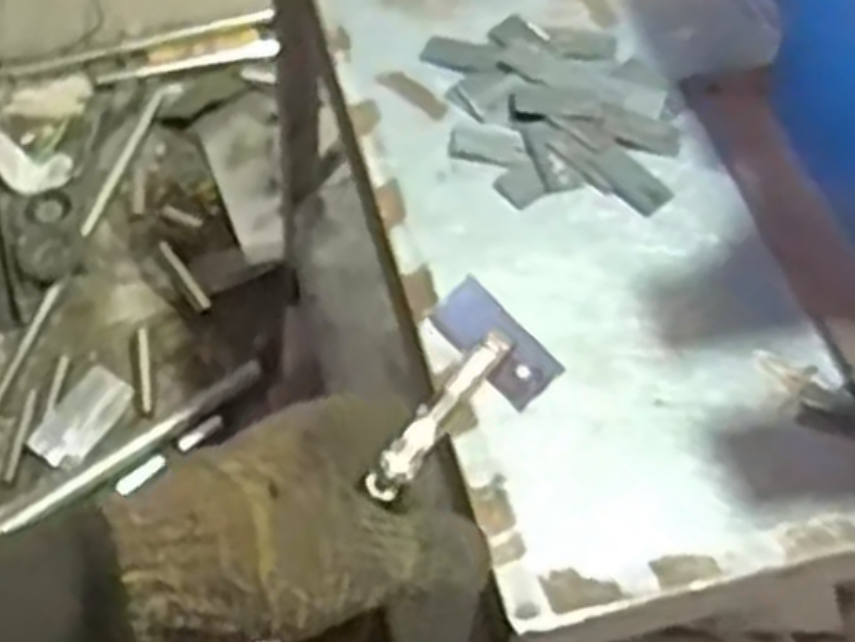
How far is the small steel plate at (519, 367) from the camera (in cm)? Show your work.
Edges: (446, 295), (542, 392)
Real size ≈ 5.0 cm
Size in pixels = sqrt((542 - 446)^2 + (392 - 295)^2) = 136 px
Focal length ≈ 1220 px
Depth = focal length * real size / size in pixels = 1220 * 5.0 / 136 = 44.9 cm
